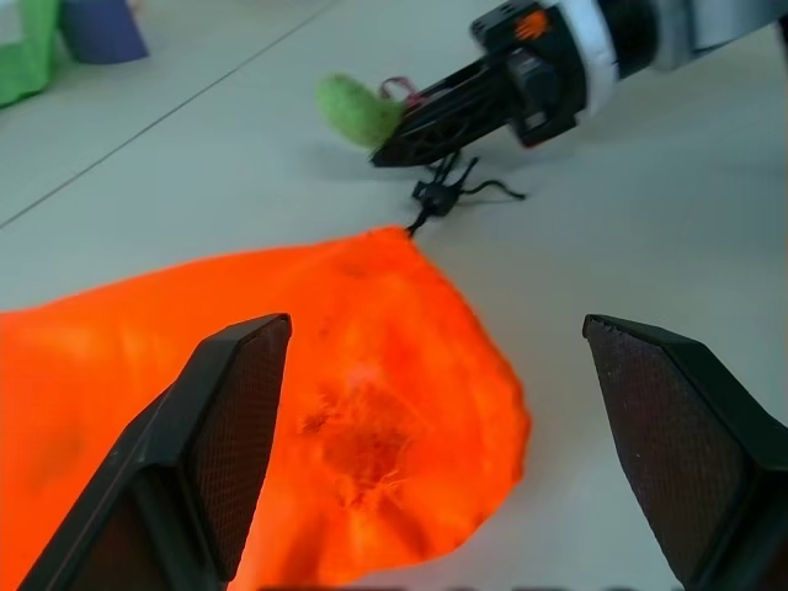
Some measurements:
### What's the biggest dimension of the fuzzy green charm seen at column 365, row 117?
4.0 cm.

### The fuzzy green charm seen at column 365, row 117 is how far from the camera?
23.2 cm.

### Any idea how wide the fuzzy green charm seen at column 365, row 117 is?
2.5 cm.

